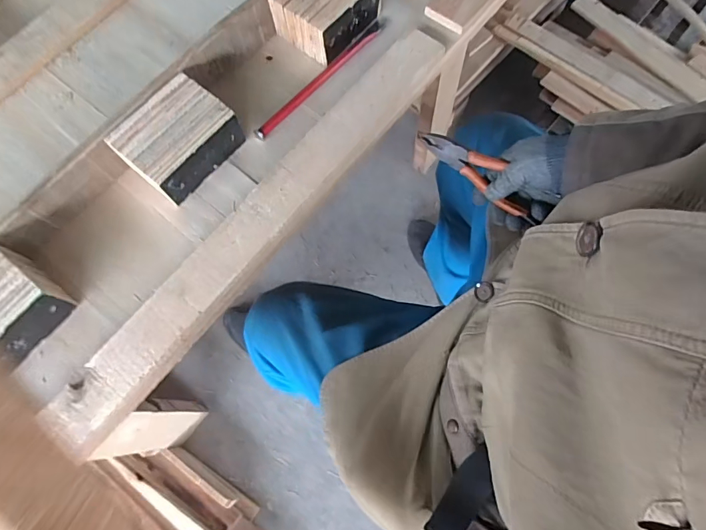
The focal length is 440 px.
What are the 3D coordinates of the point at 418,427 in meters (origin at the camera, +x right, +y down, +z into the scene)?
(0.067, 0.165, 0.447)

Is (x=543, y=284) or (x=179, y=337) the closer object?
(x=543, y=284)

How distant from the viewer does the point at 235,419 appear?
102.2cm

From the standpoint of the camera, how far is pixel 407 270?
1.110m

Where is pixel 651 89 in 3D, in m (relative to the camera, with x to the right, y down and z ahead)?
(0.726, -0.427, 1.058)

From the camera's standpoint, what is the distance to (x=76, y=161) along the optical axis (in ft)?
1.625

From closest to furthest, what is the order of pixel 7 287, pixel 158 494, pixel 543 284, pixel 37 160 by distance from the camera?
pixel 543 284 < pixel 7 287 < pixel 37 160 < pixel 158 494

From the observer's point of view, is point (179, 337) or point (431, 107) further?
point (431, 107)

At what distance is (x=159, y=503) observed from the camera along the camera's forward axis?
924mm

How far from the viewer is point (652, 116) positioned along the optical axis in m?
0.443

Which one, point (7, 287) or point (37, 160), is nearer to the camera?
point (7, 287)

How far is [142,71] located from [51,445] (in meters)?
0.494

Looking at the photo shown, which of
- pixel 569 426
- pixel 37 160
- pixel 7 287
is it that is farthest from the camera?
pixel 37 160

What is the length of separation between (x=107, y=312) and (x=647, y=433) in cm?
50.8

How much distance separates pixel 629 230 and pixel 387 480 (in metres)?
0.351

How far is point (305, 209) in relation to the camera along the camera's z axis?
51.3cm

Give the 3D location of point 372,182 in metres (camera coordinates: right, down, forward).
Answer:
(0.055, -0.224, 1.191)

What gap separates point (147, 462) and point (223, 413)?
177 mm

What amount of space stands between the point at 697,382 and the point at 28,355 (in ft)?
1.905

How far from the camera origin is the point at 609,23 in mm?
1170

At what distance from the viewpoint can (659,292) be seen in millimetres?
192

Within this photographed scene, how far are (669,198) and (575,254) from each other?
0.189ft

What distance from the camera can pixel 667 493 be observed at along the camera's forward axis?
0.161 metres
